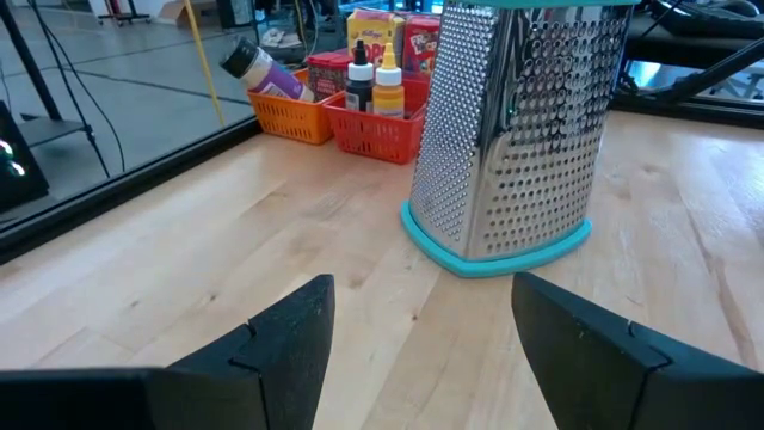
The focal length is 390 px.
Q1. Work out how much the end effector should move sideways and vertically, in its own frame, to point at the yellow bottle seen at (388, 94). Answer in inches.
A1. Move the gripper 0.3 inches to the left and 1.5 inches up.

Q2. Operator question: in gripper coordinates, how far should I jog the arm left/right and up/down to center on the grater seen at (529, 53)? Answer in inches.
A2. The alignment correction needed for the grater seen at (529, 53) in the gripper's own frame is 2.8 inches to the right and 2.7 inches up.

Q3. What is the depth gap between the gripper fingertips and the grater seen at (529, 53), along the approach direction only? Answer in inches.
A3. Approx. 5.7 inches.

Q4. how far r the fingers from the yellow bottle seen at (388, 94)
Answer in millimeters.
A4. It measures 342 millimeters.

